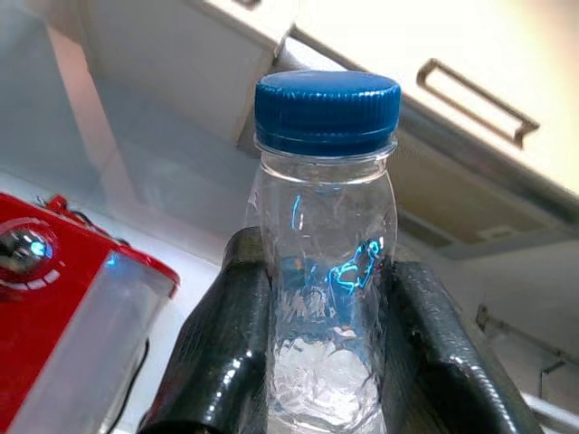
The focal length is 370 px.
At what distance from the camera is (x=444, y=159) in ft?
1.67

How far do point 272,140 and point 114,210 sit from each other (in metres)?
0.59

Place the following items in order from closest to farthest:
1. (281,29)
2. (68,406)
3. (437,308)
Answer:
(437,308) → (68,406) → (281,29)

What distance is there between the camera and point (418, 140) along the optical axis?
1.618ft

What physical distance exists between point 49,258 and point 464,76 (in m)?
0.54

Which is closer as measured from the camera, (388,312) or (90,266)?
(388,312)

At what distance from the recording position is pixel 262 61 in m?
0.45

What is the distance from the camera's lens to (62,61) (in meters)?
0.62

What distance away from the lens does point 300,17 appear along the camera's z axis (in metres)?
0.44

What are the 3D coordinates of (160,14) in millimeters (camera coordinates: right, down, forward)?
(-155, -242, 442)

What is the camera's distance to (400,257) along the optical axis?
0.268 ft

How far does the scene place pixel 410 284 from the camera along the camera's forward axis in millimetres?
73

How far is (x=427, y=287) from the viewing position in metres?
0.07

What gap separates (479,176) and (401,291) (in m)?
0.51

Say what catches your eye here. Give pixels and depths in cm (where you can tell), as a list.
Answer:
- blue cap (327,111): 6.4 cm
- clear plastic bottle (327,261)

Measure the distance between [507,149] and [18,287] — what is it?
589 mm

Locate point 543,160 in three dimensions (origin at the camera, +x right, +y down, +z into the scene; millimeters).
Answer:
(356, -73, 506)

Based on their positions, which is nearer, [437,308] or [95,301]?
[437,308]
